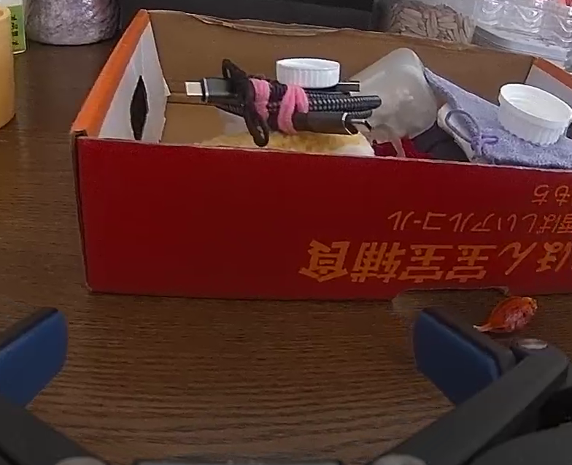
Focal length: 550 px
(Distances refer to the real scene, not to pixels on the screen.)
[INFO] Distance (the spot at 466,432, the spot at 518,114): 0.22 m.
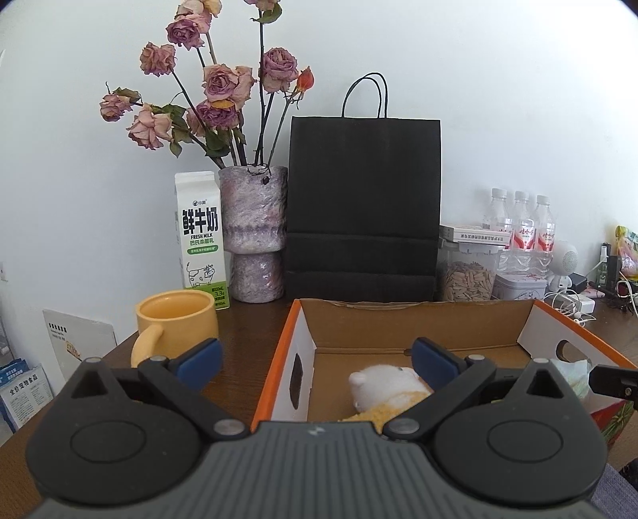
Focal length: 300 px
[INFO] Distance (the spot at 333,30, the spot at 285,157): 0.31 m.
